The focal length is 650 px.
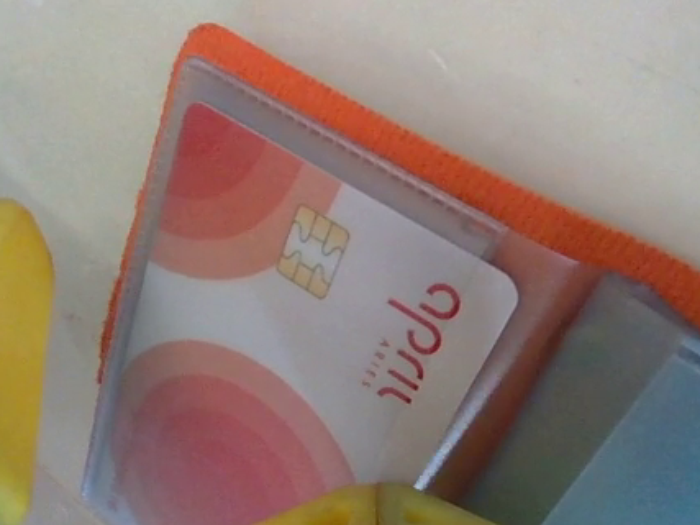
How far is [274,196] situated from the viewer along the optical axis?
9.0 centimetres

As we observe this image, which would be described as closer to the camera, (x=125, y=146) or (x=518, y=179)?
(x=518, y=179)

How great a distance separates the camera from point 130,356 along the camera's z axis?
114 millimetres

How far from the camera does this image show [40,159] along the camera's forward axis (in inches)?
5.50

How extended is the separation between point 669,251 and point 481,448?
3.4cm

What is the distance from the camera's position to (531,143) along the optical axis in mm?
83

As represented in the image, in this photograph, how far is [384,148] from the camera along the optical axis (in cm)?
8.7

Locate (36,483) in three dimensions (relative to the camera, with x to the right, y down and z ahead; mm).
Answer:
(-84, 59, 172)

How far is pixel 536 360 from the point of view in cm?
7.9

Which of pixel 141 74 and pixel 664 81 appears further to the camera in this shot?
pixel 141 74

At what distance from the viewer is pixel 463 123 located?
0.285 ft

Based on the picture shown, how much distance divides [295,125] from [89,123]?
0.200 feet

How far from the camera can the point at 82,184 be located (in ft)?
0.44

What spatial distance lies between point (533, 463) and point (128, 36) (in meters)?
0.10

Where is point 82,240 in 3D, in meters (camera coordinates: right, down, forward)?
(-0.056, -0.005, 0.137)

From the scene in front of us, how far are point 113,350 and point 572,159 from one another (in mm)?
84

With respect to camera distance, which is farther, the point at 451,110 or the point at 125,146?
the point at 125,146

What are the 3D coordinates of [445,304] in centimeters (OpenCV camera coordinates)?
(1.2, 0.5, 8.1)

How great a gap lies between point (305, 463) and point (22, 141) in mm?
96

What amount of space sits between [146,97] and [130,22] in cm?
1.3

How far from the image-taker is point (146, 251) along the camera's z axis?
10.5 centimetres
